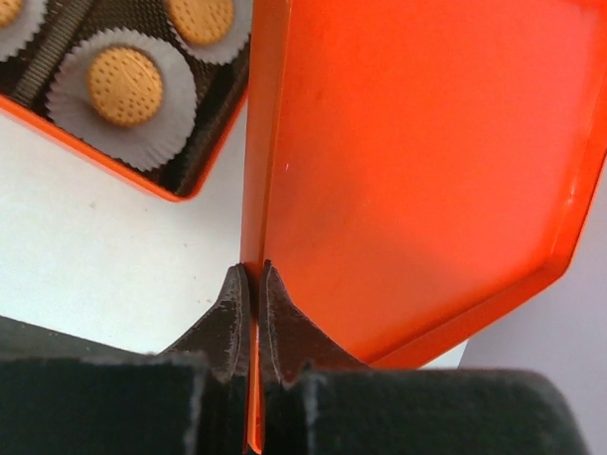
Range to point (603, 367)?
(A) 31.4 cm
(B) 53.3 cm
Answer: (B)
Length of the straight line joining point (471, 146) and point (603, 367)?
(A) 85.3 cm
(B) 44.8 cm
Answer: (B)
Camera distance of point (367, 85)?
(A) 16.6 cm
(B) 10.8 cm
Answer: (A)
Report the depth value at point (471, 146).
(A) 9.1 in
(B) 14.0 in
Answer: (A)
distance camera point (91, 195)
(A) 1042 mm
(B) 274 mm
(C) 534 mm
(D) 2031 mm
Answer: (B)
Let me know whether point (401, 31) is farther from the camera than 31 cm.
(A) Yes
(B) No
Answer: (B)
